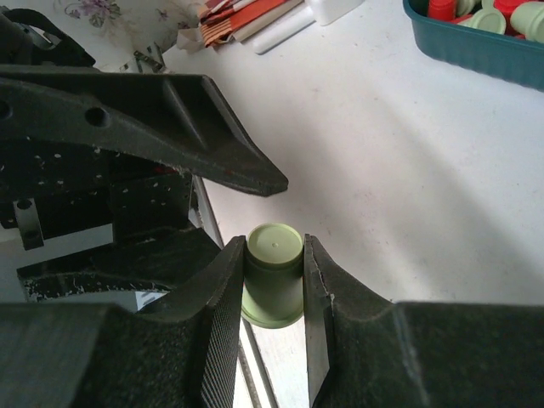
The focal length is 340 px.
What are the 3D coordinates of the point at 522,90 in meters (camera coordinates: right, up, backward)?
(0.244, 0.114, -0.325)

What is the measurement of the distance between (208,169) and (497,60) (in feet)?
1.040

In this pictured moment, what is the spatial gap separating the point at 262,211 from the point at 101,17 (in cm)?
50.2

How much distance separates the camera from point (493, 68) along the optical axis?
325mm

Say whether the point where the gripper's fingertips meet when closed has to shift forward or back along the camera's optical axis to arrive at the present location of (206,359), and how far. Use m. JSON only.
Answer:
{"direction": "back", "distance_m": 0.079}

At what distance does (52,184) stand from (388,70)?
1.234ft

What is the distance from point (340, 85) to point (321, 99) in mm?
29

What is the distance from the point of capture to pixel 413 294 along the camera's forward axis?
29.2 cm

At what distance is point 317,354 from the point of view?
0.086 m

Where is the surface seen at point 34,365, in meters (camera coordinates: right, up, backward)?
(-0.022, -0.015, -0.030)

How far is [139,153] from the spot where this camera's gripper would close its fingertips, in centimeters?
6.5

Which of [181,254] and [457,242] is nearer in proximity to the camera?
[181,254]

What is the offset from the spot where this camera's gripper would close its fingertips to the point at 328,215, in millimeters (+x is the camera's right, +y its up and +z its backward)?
(63, 8, -208)

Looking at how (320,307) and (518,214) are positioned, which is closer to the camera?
(320,307)

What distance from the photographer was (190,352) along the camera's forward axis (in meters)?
0.058

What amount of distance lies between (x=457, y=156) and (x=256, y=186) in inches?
10.34

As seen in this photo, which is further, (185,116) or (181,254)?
(181,254)

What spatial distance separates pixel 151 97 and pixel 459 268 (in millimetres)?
274

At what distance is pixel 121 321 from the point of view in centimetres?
4.0

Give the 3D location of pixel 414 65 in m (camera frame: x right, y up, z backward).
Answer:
(0.164, 0.165, -0.389)

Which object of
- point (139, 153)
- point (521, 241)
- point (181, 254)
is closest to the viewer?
point (139, 153)

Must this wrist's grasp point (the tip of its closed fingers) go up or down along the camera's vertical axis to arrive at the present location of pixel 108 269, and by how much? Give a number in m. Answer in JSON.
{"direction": "down", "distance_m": 0.019}

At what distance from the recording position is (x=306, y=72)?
45.7cm

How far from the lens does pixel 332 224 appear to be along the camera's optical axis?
13.82 inches

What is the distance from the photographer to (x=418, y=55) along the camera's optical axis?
1.288 ft

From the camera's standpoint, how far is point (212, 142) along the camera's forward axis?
15.5 centimetres

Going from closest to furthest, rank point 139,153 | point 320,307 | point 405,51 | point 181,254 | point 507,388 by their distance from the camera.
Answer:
point 507,388, point 320,307, point 139,153, point 181,254, point 405,51
